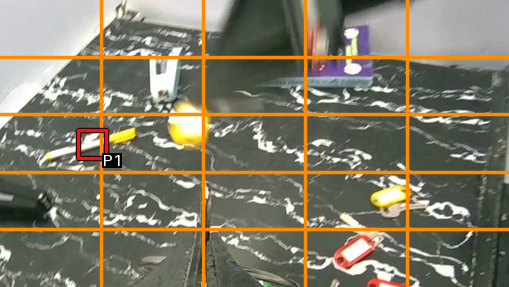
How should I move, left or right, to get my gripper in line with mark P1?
left
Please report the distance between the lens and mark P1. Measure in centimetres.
about 55.4 centimetres
